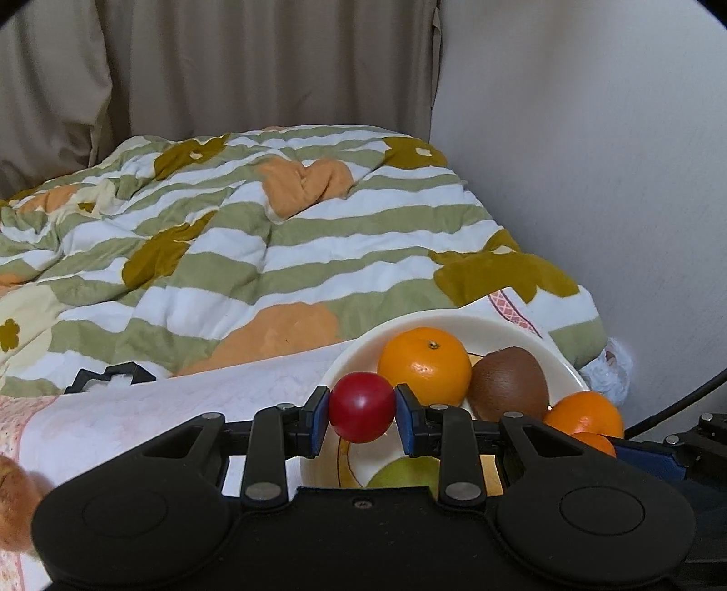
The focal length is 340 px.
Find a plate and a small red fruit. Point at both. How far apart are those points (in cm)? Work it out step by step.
Plate: pixel (495, 325), depth ≈ 23.2 cm
Small red fruit: pixel (362, 413), depth ≈ 13.5 cm
Difference in the image plane ≈ 10.0 cm
Depth difference = 23.2 - 13.5 = 9.7 cm
Straight-line distance = sqrt(difference in the image plane^2 + depth difference^2) = sqrt(10.0^2 + 9.7^2) = 13.9 cm
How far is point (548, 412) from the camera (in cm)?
17.8
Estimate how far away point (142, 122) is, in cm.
84.0
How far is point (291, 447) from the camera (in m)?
0.104
